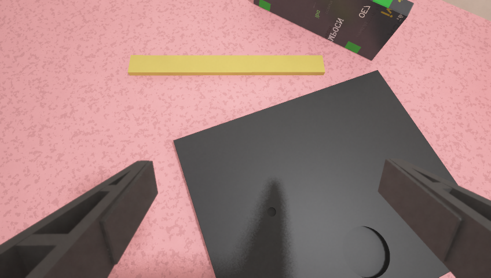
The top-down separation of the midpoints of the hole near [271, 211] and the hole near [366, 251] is 7.7 centimeters.
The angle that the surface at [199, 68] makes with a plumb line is 90°.
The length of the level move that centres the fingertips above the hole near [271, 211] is 1.7 centimeters.
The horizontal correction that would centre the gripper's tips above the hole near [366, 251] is 9.4 centimeters.
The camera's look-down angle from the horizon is 69°.
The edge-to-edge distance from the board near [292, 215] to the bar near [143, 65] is 1.8 centimeters.
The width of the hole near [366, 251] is 3.6 centimeters.
